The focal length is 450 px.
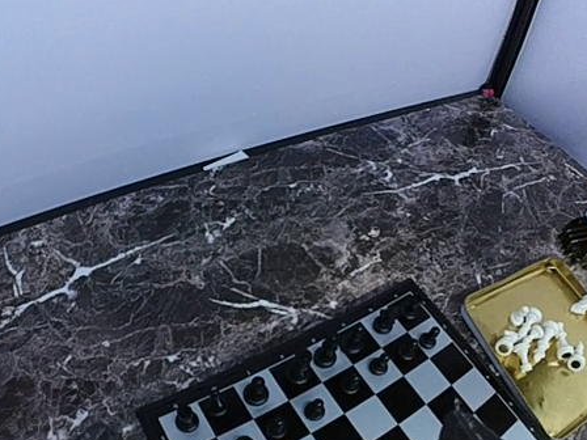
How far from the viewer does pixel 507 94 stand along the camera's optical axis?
83.1cm

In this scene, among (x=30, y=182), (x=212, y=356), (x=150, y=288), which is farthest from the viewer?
(x=30, y=182)

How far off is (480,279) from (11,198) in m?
0.525

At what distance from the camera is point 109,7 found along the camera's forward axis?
0.360 m

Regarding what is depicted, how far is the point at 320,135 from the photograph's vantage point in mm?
605

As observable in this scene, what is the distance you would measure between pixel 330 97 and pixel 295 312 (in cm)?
33.1

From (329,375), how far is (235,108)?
334mm

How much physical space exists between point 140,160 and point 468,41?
1.883ft

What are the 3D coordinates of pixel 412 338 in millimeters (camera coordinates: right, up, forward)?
(106, -105, 382)

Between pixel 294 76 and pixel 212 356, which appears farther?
pixel 294 76

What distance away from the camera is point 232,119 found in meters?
0.544

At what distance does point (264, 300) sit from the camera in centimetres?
41.3

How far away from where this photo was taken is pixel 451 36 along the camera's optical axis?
0.665m

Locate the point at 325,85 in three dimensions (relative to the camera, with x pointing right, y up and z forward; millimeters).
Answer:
(44, 182, 593)

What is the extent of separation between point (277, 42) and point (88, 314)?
361mm

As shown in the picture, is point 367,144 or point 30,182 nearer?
point 30,182

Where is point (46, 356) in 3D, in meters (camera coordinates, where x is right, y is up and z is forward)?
(-0.212, -0.120, 0.337)

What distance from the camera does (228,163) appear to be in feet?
1.776

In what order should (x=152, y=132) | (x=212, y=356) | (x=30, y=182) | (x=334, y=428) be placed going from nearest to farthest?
(x=334, y=428)
(x=212, y=356)
(x=30, y=182)
(x=152, y=132)

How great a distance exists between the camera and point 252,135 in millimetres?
580

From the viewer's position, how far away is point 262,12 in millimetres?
459

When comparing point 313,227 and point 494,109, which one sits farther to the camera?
point 494,109

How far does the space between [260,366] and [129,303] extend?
13.6 centimetres
